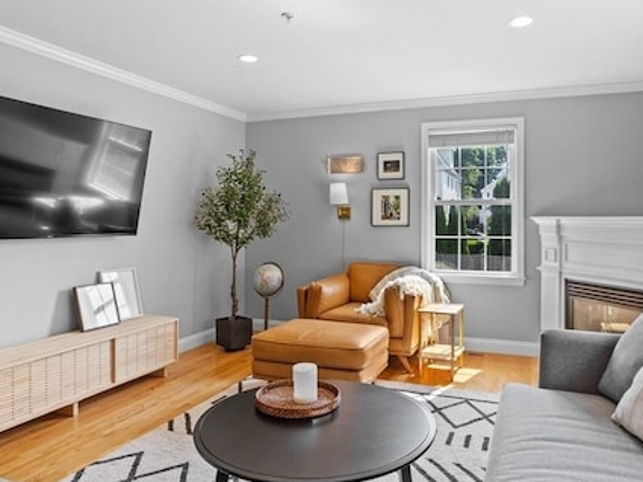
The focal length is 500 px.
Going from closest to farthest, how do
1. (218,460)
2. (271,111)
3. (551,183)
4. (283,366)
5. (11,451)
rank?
(218,460), (11,451), (283,366), (551,183), (271,111)

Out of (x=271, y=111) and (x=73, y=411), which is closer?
(x=73, y=411)

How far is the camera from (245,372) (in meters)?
4.12

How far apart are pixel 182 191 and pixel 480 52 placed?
2.87 metres

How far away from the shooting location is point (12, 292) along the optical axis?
337 cm

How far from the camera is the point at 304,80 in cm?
424

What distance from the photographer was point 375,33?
124 inches

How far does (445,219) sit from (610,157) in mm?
1538

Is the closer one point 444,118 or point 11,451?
point 11,451

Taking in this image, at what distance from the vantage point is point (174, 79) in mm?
4246

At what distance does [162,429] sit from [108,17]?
2422 millimetres

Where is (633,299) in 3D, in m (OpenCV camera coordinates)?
(2.32, 0.44, 3.62)

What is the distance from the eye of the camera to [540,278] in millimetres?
4465

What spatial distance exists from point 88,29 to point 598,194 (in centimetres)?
412

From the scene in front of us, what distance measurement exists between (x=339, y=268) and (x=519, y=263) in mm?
1772

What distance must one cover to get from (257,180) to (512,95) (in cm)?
248

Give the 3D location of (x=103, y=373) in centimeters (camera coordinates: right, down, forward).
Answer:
(-147, 90, 353)

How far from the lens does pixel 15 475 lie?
2.55 m

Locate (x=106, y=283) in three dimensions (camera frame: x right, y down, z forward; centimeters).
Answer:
(-162, 32, 393)

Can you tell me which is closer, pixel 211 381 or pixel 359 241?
pixel 211 381

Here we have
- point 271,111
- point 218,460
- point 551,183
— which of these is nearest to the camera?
point 218,460

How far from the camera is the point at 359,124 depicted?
510 centimetres

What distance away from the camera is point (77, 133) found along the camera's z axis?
352 centimetres
